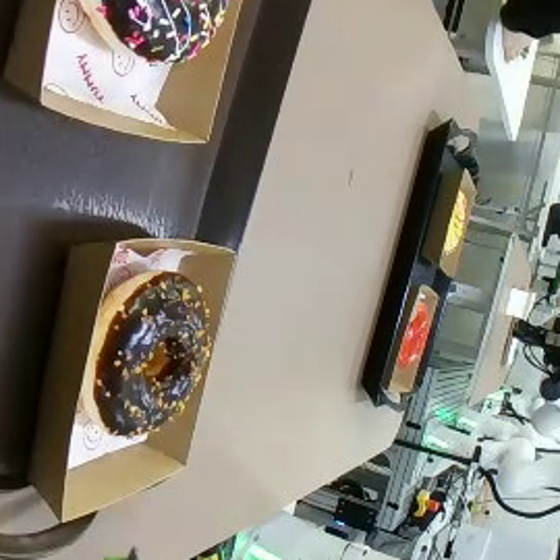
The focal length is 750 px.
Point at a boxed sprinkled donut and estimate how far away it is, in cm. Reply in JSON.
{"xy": [142, 299], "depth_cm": 37.2}
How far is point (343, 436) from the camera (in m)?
0.940
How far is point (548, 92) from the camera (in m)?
3.805
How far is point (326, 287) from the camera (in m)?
0.729
